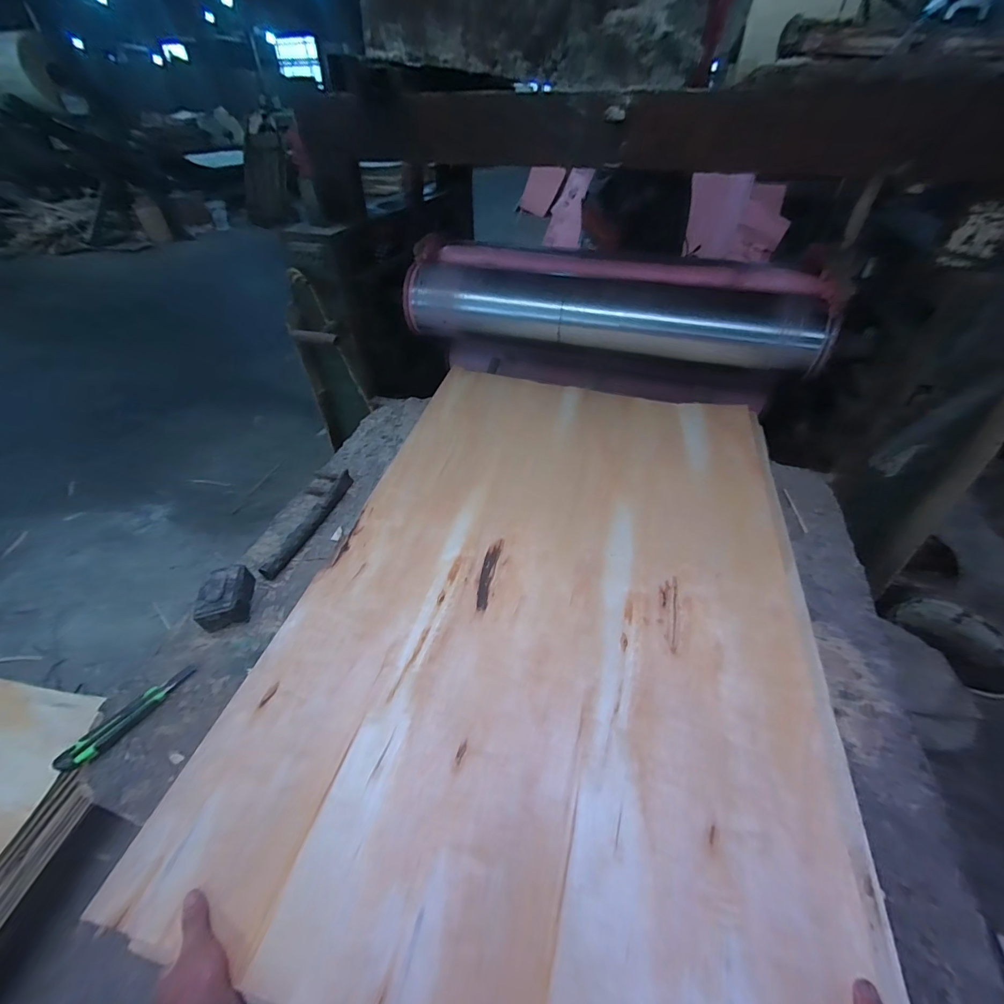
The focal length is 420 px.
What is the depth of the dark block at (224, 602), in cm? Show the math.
Opposite edges: (223, 567), (223, 629)
Actual span ~ 12.0 cm
Apparent span = 629 - 567 = 62 px
Depth = focal length * actual span / apparent span = 420 * 12.0 / 62 = 81.3 cm
